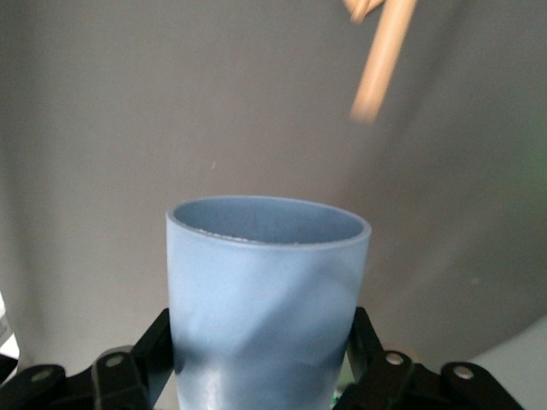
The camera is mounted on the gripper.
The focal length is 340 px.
**Question:** Report the depth value at point x=303, y=71.
**Answer:** That's 0.453m.

**Question:** Are the camera and point x=299, y=307 less than 0.25m apart? Write 1 for yes and 0 for no.
**Answer:** 1

**Question:** In this image, which is closer: point x=149, y=61 or point x=217, y=301?
**Answer:** Point x=217, y=301 is nearer.

**Question:** Which of the two, point x=57, y=26 or point x=134, y=354, is further from the camera?
**Answer:** Point x=57, y=26 is the more distant one.

**Question:** Compute the depth of point x=466, y=57 in camera coordinates.
**Answer:** That's 0.404m.

